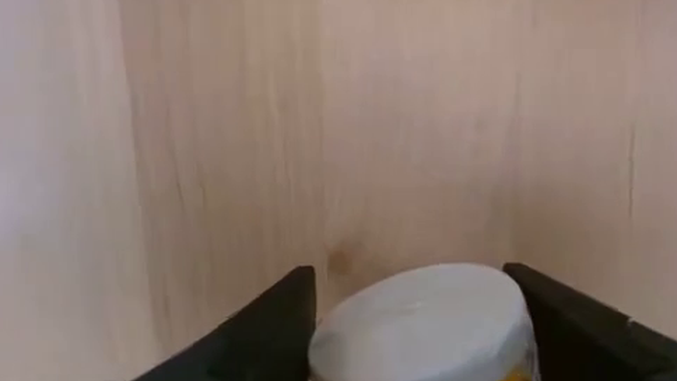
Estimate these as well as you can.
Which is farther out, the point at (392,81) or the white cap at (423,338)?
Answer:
point at (392,81)
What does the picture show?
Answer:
A white-topped object sits between two dark gripper fingers above a pale wooden surface.
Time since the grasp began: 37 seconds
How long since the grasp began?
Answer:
37 seconds
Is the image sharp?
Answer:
No, the image is soft and somewhat blurry.
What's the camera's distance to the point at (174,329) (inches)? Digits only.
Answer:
4.7
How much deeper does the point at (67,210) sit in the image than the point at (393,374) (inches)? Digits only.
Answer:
1.7
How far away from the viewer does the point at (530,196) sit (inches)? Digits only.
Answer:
4.3
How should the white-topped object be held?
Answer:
Firmly by its sides, without crushing it.
